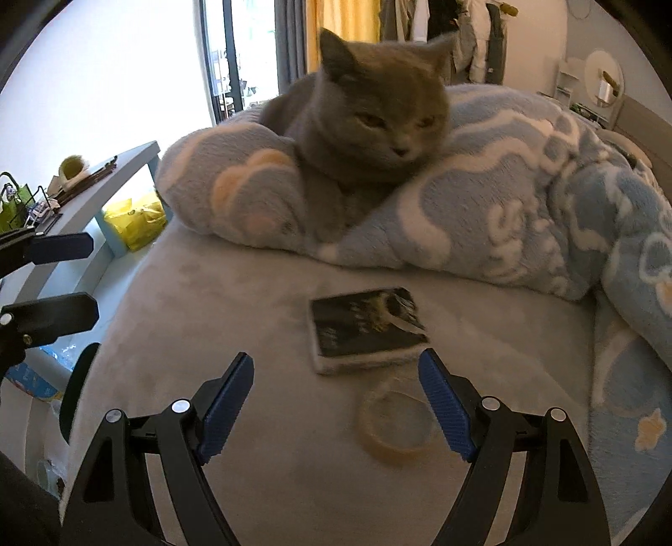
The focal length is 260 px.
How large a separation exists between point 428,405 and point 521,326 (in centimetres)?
11.7

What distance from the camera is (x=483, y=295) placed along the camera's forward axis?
201mm

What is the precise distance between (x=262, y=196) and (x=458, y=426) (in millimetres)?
188

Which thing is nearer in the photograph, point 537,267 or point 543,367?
point 543,367

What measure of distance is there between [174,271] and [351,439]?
0.200 meters

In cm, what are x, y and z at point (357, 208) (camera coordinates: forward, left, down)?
(20.3, -1.8, -6.0)

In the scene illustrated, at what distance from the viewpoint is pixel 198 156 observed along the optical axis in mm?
168

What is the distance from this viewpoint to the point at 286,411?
13.4 centimetres

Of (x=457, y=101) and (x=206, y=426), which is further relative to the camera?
(x=457, y=101)

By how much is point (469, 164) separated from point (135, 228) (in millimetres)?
1217

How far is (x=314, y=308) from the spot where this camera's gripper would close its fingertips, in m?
0.050

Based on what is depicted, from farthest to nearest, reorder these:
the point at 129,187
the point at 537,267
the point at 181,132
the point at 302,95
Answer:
the point at 181,132 → the point at 129,187 → the point at 302,95 → the point at 537,267

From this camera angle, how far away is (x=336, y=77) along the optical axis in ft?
0.420

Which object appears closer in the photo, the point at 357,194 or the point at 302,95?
the point at 357,194

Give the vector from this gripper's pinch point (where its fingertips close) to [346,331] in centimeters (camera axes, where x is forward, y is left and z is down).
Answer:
(2.7, -0.6, -0.7)

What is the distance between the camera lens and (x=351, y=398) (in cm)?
14.2

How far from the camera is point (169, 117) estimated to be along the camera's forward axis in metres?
1.175

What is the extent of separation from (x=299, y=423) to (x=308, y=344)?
0.177 ft

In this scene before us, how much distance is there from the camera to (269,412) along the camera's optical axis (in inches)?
5.22

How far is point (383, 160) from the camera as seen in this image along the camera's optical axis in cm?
16.6

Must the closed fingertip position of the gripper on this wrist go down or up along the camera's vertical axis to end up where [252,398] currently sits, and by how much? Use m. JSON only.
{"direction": "down", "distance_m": 0.032}

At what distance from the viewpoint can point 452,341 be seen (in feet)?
0.561

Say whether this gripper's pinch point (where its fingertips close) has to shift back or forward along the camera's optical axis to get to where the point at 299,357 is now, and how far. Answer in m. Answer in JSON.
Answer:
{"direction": "forward", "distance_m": 0.031}

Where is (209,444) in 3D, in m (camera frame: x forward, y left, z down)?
(0.061, 0.039, 0.050)

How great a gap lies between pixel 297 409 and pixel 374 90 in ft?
0.649

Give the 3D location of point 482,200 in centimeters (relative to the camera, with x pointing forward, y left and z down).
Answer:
(16.4, -11.0, -6.2)

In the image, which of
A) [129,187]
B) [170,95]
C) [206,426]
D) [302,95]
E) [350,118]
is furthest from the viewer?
[170,95]
